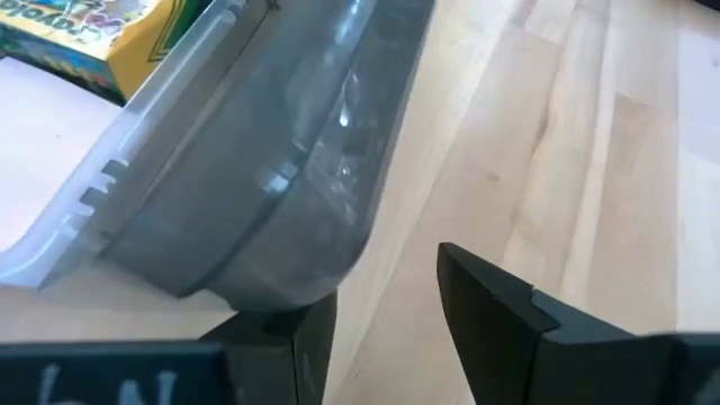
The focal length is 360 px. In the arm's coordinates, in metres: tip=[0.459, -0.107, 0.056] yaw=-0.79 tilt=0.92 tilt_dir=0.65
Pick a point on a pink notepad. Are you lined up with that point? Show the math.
Pink notepad: at (56, 117)
Going straight down, the gripper lands at: (355, 317)
Error right in the picture ≈ -0.158 m
Error up in the picture ≈ 0.092 m
Picture right, in the arm's axes = (cos(yaw), sin(yaw)) = (cos(-0.79), sin(-0.79)) = (0.704, -0.710)
Picture up, in the arm's axes = (-sin(yaw), cos(yaw)) = (0.710, 0.704)
Move = error right × picture right + error up × picture up = -0.158 × (0.704, -0.710) + 0.092 × (0.710, 0.704) = (-0.046, 0.177) m
Goal = tip + move = (0.459, -0.107) + (-0.046, 0.177) = (0.413, 0.070) m
Length of the move = √((-0.046)² + 0.177²) = 0.183 m
Lined up (within 0.02 m)? 0.183 ≥ 0.02, so no
